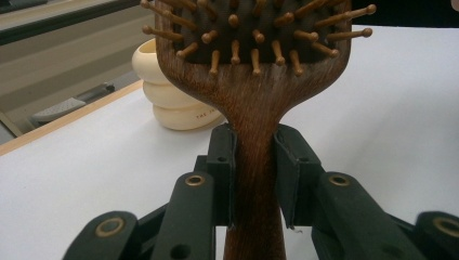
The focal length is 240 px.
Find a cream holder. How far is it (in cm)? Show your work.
Position in the image: (182, 113)
Edges: (133, 54), (198, 127)
Size in pixels = √((198 - 133)² + (127 - 54)²) = 98 px
True size ≈ 10.7 cm
Depth = focal length · true size / size in pixels = 240 · 10.7 / 98 = 26.2 cm
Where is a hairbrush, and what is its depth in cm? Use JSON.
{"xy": [253, 53], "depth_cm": 7.8}
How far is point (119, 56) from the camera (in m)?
1.349
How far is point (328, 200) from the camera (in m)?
0.060
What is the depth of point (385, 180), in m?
0.187
